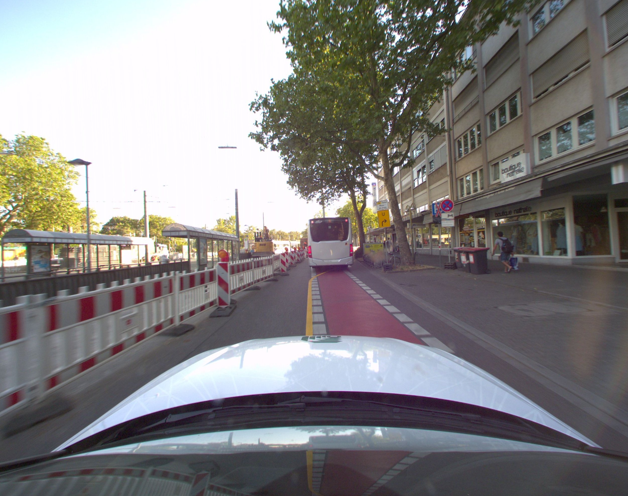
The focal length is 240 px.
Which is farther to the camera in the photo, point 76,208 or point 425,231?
point 76,208

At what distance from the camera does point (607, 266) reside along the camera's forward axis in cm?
840

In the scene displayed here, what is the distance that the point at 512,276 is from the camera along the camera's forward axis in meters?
8.69

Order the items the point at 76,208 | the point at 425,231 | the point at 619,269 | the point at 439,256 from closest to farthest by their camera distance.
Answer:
the point at 619,269 < the point at 439,256 < the point at 425,231 < the point at 76,208

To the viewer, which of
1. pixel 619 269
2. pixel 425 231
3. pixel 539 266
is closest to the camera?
pixel 619 269

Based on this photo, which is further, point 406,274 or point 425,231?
point 425,231

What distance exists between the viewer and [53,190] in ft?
99.9

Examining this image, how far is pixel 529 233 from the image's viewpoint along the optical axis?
12.8m

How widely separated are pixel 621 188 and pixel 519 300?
875 centimetres

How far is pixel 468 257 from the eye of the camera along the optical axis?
10.2 metres

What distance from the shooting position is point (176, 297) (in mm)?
4582

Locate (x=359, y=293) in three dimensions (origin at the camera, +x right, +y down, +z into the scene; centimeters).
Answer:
(141, 138, 750)

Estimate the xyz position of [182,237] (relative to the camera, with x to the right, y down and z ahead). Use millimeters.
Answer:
(-9416, -786, 17574)

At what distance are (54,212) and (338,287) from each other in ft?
141

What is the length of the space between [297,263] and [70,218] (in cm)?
3696

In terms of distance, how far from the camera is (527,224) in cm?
1288

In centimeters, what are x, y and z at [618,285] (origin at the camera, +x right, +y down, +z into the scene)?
(778, 95, 612)

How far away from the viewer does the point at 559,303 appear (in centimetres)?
528

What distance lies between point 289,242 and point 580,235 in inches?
2161

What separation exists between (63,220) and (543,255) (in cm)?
5133

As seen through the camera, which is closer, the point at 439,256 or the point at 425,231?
the point at 439,256

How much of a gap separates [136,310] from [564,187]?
14.5 meters

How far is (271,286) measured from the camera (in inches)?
375
